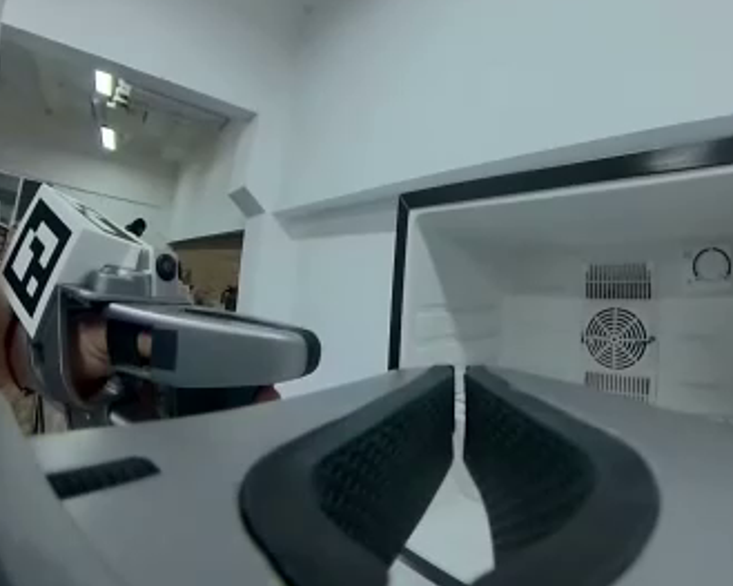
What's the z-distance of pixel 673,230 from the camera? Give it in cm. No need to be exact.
Its depth is about 28 cm.

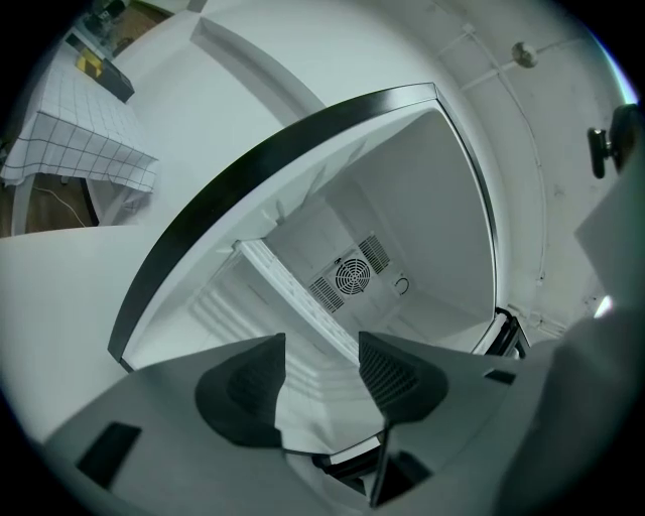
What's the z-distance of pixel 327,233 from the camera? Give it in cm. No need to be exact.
Its depth is about 31 cm.

